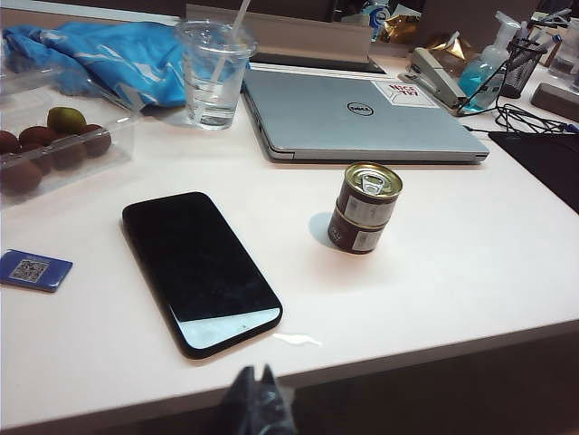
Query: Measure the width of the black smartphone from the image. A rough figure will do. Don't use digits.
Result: Eighty-three millimetres.
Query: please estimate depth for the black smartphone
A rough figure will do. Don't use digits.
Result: Three hundred thirty-five millimetres.
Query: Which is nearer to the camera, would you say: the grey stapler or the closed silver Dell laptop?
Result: The closed silver Dell laptop.
